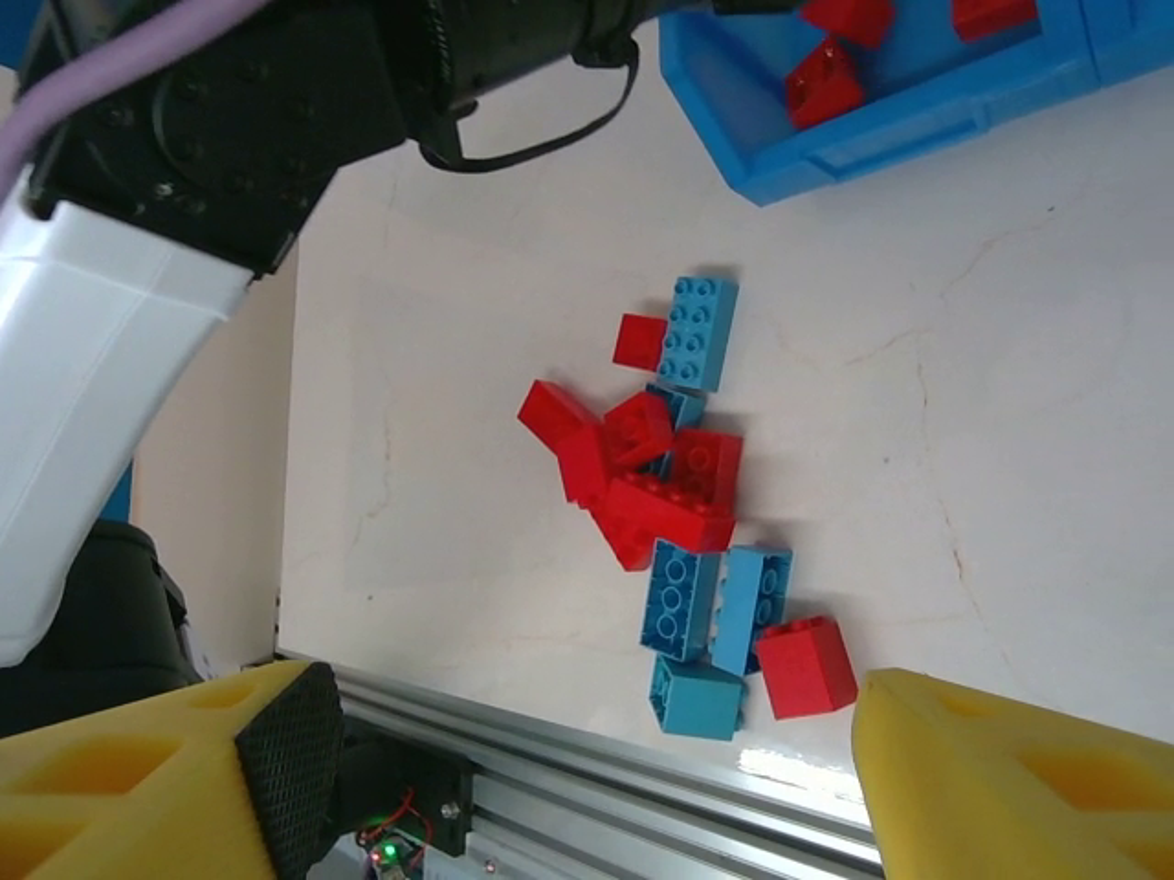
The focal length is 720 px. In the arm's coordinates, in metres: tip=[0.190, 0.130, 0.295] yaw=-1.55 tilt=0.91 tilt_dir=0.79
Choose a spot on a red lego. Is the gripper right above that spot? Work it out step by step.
Red lego: at (804, 660)
Spot straight below the gripper: (1038, 587)
Error right in the picture ~ -0.093 m
Error up in the picture ~ -0.037 m
Picture right, in the arm's axes = (cos(yaw), sin(yaw)) = (cos(-1.55), sin(-1.55)) = (0.021, -1.000)
Picture up, in the arm's axes = (-sin(yaw), cos(yaw)) = (1.000, 0.021)
Move = error right * picture right + error up * picture up = -0.093 * (0.021, -1.000) + (-0.037) * (1.000, 0.021) = (-0.039, 0.092) m
New position = tip + move = (0.190, 0.130) + (-0.039, 0.092) = (0.151, 0.222) m
Length of the move = sqrt((-0.039)**2 + 0.092**2) = 0.100 m
Lined up (within 0.02 m)? 0.100 >= 0.02, so no
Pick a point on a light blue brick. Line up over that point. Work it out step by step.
Light blue brick: at (690, 356)
Spot straight below the gripper: (1038, 587)
Error right in the picture ~ -0.161 m
Error up in the picture ~ 0.123 m
Picture right, in the arm's axes = (cos(yaw), sin(yaw)) = (cos(-1.55), sin(-1.55)) = (0.021, -1.000)
Picture up, in the arm's axes = (-sin(yaw), cos(yaw)) = (1.000, 0.021)
Move = error right * picture right + error up * picture up = -0.161 * (0.021, -1.000) + 0.123 * (1.000, 0.021) = (0.120, 0.164) m
New position = tip + move = (0.190, 0.130) + (0.120, 0.164) = (0.310, 0.294) m
Length of the move = sqrt(0.120**2 + 0.164**2) = 0.203 m
Lined up to begin with (within 0.02 m)? 0.203 >= 0.02, so no
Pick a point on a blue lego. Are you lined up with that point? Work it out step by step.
Blue lego: at (756, 582)
Spot straight below the gripper: (1038, 587)
Error right in the picture ~ -0.117 m
Error up in the picture ~ -0.002 m
Picture right, in the arm's axes = (cos(yaw), sin(yaw)) = (cos(-1.55), sin(-1.55)) = (0.021, -1.000)
Picture up, in the arm's axes = (-sin(yaw), cos(yaw)) = (1.000, 0.021)
Move = error right * picture right + error up * picture up = -0.117 * (0.021, -1.000) + (-0.002) * (1.000, 0.021) = (-0.004, 0.117) m
New position = tip + move = (0.190, 0.130) + (-0.004, 0.117) = (0.186, 0.247) m
Length of the move = sqrt((-0.004)**2 + 0.117**2) = 0.117 m
Lined up (within 0.02 m)? 0.117 >= 0.02, so no
